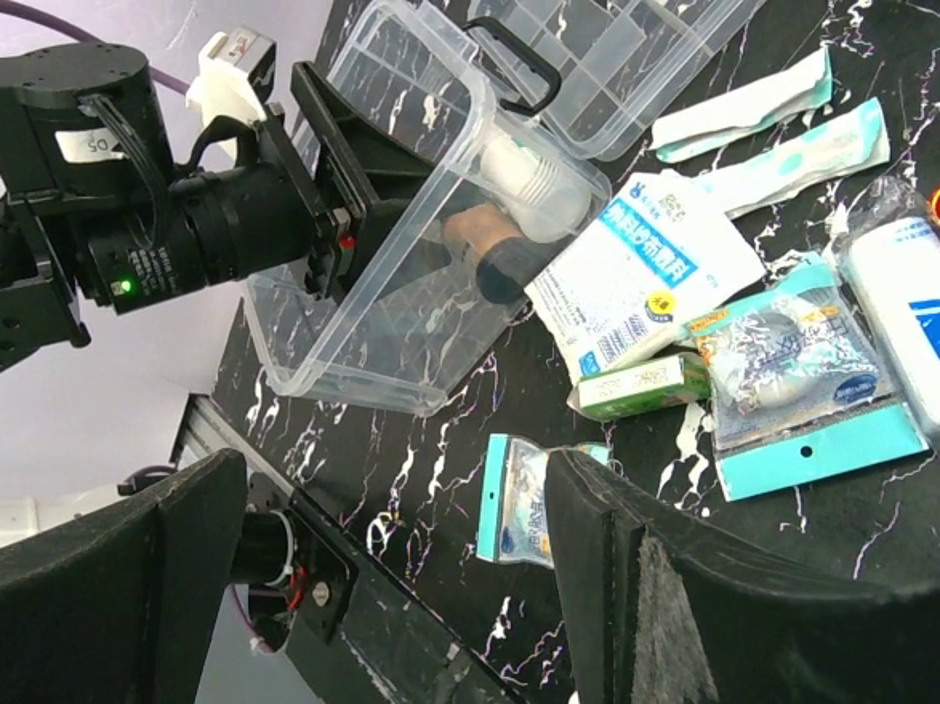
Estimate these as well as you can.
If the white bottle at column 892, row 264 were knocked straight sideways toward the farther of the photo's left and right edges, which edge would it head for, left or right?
left

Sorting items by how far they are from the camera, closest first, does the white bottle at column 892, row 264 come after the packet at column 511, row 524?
no

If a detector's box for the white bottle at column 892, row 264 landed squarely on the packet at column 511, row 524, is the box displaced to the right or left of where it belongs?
left

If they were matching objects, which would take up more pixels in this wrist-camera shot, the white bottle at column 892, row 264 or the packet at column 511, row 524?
the white bottle

